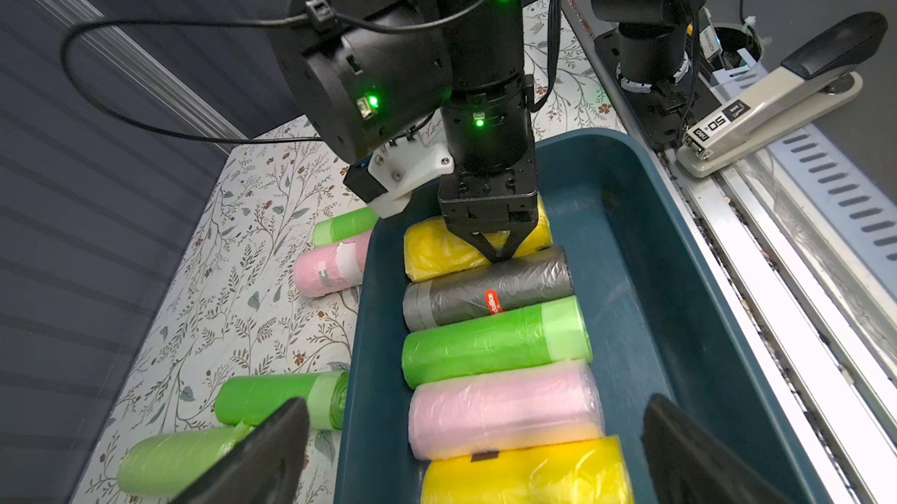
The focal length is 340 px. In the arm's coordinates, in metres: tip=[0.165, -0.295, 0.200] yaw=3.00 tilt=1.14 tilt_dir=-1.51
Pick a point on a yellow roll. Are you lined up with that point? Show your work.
Yellow roll: pixel (561, 482)
Going straight down, the gripper lands at: (568, 449)
Gap right in the picture ≈ -0.005 m
Gap up in the picture ≈ -0.015 m
Picture right, in the arm's axes = (cos(yaw), sin(yaw)) = (cos(3.00), sin(3.00)) = (-0.990, 0.141)
Picture up, in the arm's axes = (-sin(yaw), cos(yaw)) = (-0.141, -0.990)
Move = gap right * picture right + gap up * picture up = -0.005 * (-0.990, 0.141) + (-0.015) * (-0.141, -0.990) = (0.007, 0.014) m
Target = tip + move = (0.165, -0.295) + (0.007, 0.014) = (0.172, -0.281) m
Length of the move = sqrt(0.007^2 + 0.014^2) = 0.016 m
Lined up (within 0.02 m)? 0.016 < 0.02, so yes
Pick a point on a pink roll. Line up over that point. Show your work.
Pink roll: pixel (525, 407)
Going straight down, the gripper lands at: (568, 449)
Gap right in the picture ≈ -0.021 m
Gap up in the picture ≈ 0.021 m
Picture right, in the arm's axes = (cos(yaw), sin(yaw)) = (cos(3.00), sin(3.00)) = (-0.990, 0.141)
Picture up, in the arm's axes = (-sin(yaw), cos(yaw)) = (-0.141, -0.990)
Move = gap right * picture right + gap up * picture up = -0.021 * (-0.990, 0.141) + 0.021 * (-0.141, -0.990) = (0.018, -0.024) m
Target = tip + move = (0.165, -0.295) + (0.018, -0.024) = (0.183, -0.319) m
Length of the move = sqrt(0.018^2 + (-0.024)^2) = 0.030 m
Lined up before the move (within 0.02 m)? 0.030 >= 0.02, so no
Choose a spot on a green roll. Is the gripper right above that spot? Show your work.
Green roll: pixel (531, 336)
Going straight down, the gripper lands at: (568, 449)
Gap right in the picture ≈ -0.014 m
Gap up in the picture ≈ 0.065 m
Picture right, in the arm's axes = (cos(yaw), sin(yaw)) = (cos(3.00), sin(3.00)) = (-0.990, 0.141)
Picture up, in the arm's axes = (-sin(yaw), cos(yaw)) = (-0.141, -0.990)
Move = gap right * picture right + gap up * picture up = -0.014 * (-0.990, 0.141) + 0.065 * (-0.141, -0.990) = (0.005, -0.066) m
Target = tip + move = (0.165, -0.295) + (0.005, -0.066) = (0.170, -0.361) m
Length of the move = sqrt(0.005^2 + (-0.066)^2) = 0.066 m
Lined up (within 0.02 m)? 0.066 >= 0.02, so no
